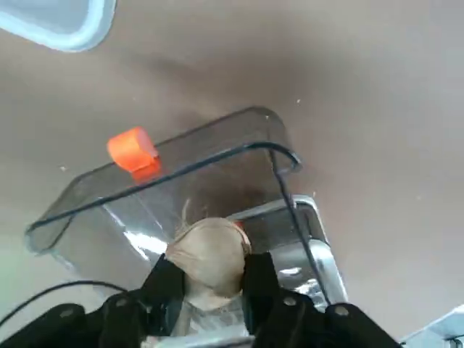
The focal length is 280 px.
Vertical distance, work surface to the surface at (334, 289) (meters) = 0.079
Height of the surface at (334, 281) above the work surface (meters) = 0.075
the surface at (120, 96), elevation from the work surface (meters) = 0.000
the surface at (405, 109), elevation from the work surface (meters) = 0.000
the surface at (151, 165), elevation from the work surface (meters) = 0.080
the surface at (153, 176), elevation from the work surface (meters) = 0.088
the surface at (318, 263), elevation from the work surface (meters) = 0.064
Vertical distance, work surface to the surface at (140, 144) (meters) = 0.079
